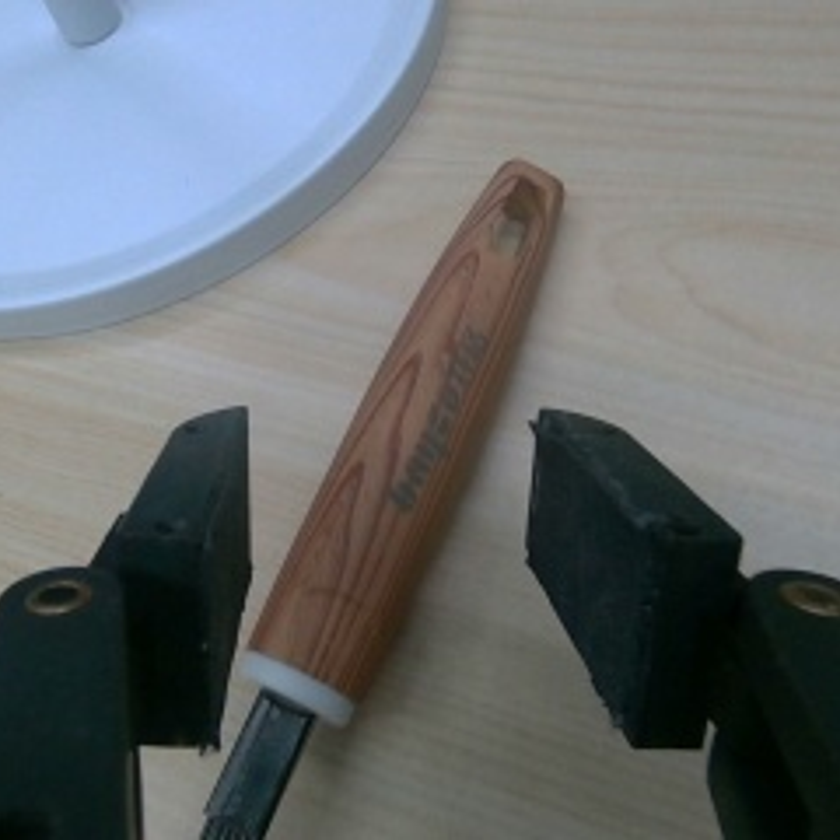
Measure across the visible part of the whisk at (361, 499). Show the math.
Real size ≈ 2.2 cm
Edges: (322, 480), (436, 535)
Size in pixels = √((436 - 322)² + (535 - 480)²) = 127 px
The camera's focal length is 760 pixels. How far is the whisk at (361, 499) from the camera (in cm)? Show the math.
Distance from the camera = focal length · real size / size in pixels = 760 · 2.2 / 127 = 13.2 cm
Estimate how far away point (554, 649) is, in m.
0.134
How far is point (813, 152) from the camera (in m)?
0.166
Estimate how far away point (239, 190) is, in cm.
18.4
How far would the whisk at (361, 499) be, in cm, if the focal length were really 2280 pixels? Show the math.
Distance from the camera = focal length · real size / size in pixels = 2280 · 2.2 / 127 = 39.5 cm
